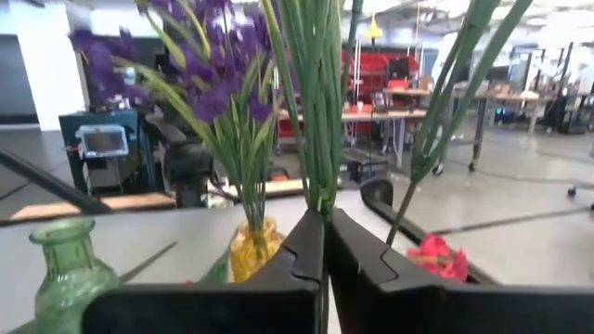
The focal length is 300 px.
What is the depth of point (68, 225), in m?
0.286
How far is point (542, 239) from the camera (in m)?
2.176
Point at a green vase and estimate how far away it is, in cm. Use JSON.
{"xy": [79, 276], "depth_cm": 28.6}
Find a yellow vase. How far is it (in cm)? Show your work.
Pixel: (246, 263)
Edge pixels: (231, 265), (275, 221)
Apparent size = sqrt((275 - 231)^2 + (265 - 221)^2) = 62 px
True size ≈ 7.3 cm
Depth = focal length * true size / apparent size = 300 * 7.3 / 62 = 35.3 cm
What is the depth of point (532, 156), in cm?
411.3
